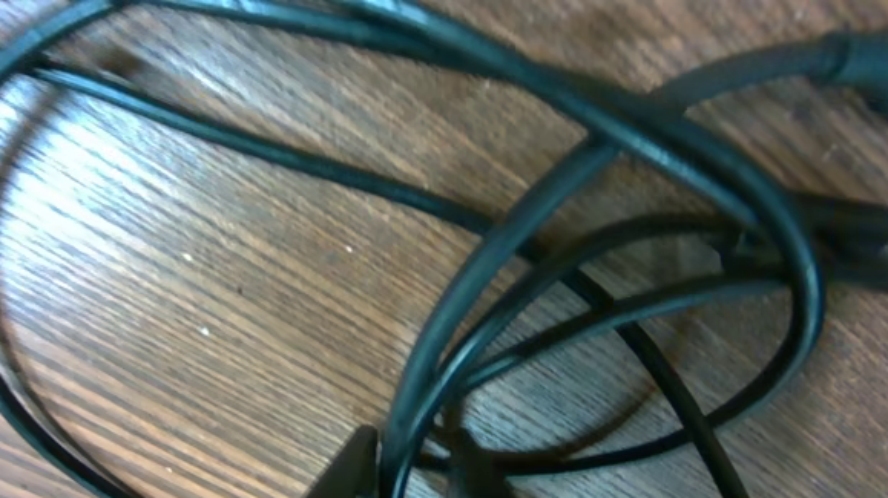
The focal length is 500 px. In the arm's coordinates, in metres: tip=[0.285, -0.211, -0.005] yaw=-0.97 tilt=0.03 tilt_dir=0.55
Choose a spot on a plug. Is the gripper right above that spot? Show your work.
Plug: pixel (871, 69)
Where the gripper would land: (413, 448)
Error right in the image: about 0.065 m
Error up in the image: about 0.068 m
Image right, in the arm's axes = (cos(yaw), sin(yaw)) = (cos(-0.97), sin(-0.97)) = (0.565, -0.825)
Image up, in the arm's axes = (-sin(yaw), cos(yaw)) = (0.825, 0.565)
Move = error right * image right + error up * image up = 0.065 * (0.565, -0.825) + 0.068 * (0.825, 0.565) = (0.093, -0.015) m
Goal = tip + move = (0.285, -0.211) + (0.093, -0.015) = (0.378, -0.226) m
Distance to move = sqrt(0.093^2 + (-0.015)^2) = 0.094 m
Lined up (within 0.02 m)? 0.094 >= 0.02, so no
